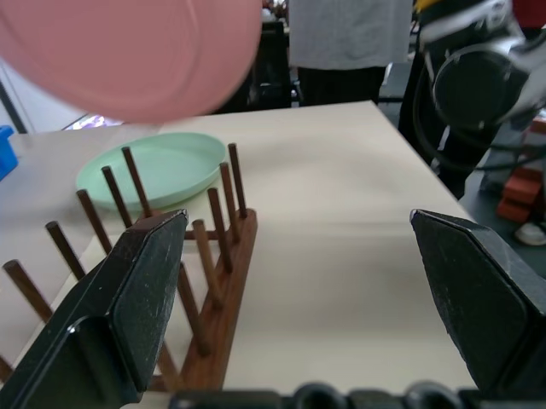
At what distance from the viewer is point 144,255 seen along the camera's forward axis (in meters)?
0.072

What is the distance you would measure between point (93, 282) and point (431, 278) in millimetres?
84

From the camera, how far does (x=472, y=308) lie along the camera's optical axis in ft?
0.243

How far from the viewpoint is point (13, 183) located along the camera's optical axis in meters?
0.529

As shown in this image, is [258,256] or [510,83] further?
[258,256]

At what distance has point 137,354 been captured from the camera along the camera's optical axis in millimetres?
67

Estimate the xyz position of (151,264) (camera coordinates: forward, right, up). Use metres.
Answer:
(0.075, -0.028, -0.013)

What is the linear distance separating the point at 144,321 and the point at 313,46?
105.3 centimetres

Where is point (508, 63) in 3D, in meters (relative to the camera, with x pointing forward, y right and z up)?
(0.262, 0.185, 0.113)

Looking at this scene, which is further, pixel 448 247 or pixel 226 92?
pixel 226 92

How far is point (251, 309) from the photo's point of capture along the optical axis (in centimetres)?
28.6

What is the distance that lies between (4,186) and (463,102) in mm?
639

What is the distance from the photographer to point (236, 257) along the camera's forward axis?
1.007 feet

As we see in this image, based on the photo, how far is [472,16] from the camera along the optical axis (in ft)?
0.921

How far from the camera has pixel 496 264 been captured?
0.068 meters

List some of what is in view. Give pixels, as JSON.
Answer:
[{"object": "mint green plate", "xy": [162, 167]}]

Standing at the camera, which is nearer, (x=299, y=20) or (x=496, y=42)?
(x=496, y=42)

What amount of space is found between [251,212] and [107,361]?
11.82 inches
